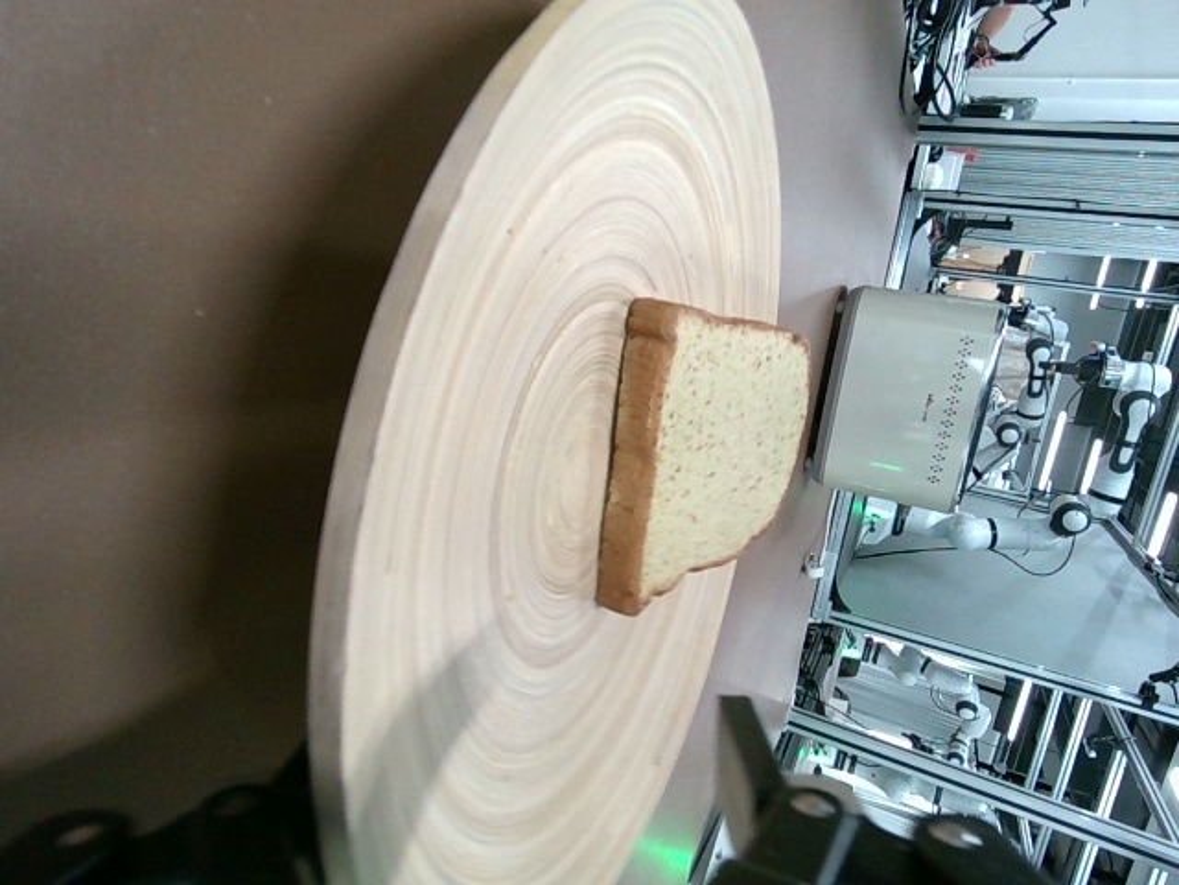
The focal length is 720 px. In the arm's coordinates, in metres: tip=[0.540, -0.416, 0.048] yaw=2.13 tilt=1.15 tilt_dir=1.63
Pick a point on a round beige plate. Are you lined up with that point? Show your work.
Round beige plate: at (501, 719)
Spot straight below the gripper: (446, 677)
Gap right in the picture ≈ 0.025 m
Gap up in the picture ≈ -0.046 m
Picture right, in the arm's axes = (cos(yaw), sin(yaw)) = (cos(2.13), sin(2.13)) = (-0.531, 0.848)
Picture up, in the arm's axes = (-sin(yaw), cos(yaw)) = (-0.848, -0.531)
Move = gap right · picture right + gap up · picture up = 0.025 · (-0.531, 0.848) + (-0.046) · (-0.848, -0.531) = (0.026, 0.046) m
Target = tip + move = (0.540, -0.416) + (0.026, 0.046) = (0.566, -0.370) m
Length of the move = √(0.026² + 0.046²) = 0.053 m
Lined up (within 0.02 m)? 0.053 ≥ 0.02, so no
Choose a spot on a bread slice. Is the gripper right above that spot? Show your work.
Bread slice: at (713, 391)
Spot straight below the gripper: (446, 677)
Gap right in the picture ≈ 0.147 m
Gap up in the picture ≈ 0.016 m
Picture right, in the arm's axes = (cos(yaw), sin(yaw)) = (cos(2.13), sin(2.13)) = (-0.531, 0.848)
Picture up, in the arm's axes = (-sin(yaw), cos(yaw)) = (-0.848, -0.531)
Move = gap right · picture right + gap up · picture up = 0.147 · (-0.531, 0.848) + 0.016 · (-0.848, -0.531) = (-0.092, 0.116) m
Target = tip + move = (0.540, -0.416) + (-0.092, 0.116) = (0.448, -0.300) m
Length of the move = √((-0.092)² + 0.116²) = 0.148 m
Lined up (within 0.02 m)? 0.148 ≥ 0.02, so no
